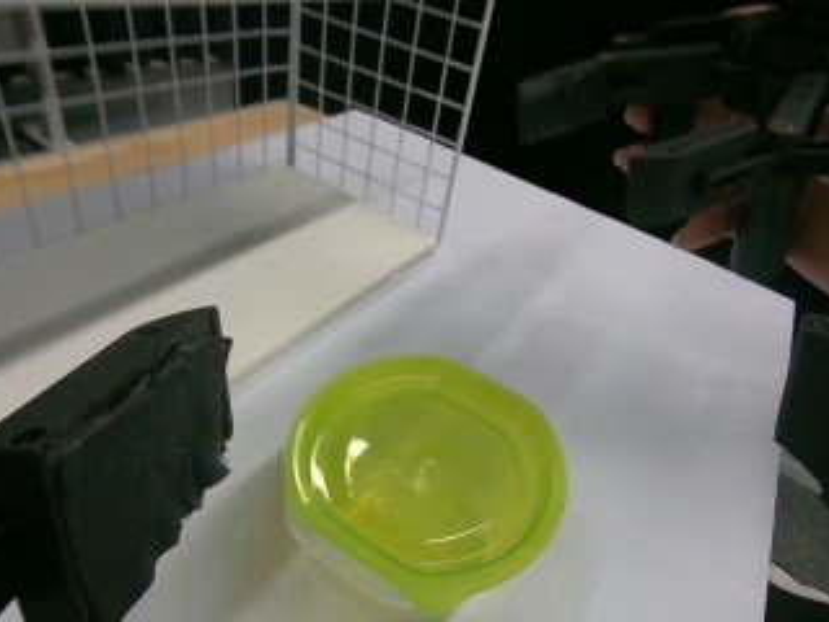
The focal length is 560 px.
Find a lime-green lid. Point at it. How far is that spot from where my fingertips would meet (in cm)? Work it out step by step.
Where the fingertips would meet: at (501, 343), depth ≈ 11.2 cm
Lime-green lid: at (426, 465), depth ≈ 22.0 cm
Ahead = object depth - fingertip depth = 22.0 - 11.2 = 10.8 cm
Right of the fingertips ≈ -1.9 cm
Down from the fingertips ≈ 5.4 cm
Straight-line distance = sqrt(ahead^2 + right^2 + down^2) = sqrt(10.8^2 + (-1.9)^2 + 5.4^2) = 12.2 cm
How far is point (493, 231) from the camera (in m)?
0.483
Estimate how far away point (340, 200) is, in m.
0.442
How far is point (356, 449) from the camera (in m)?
0.214
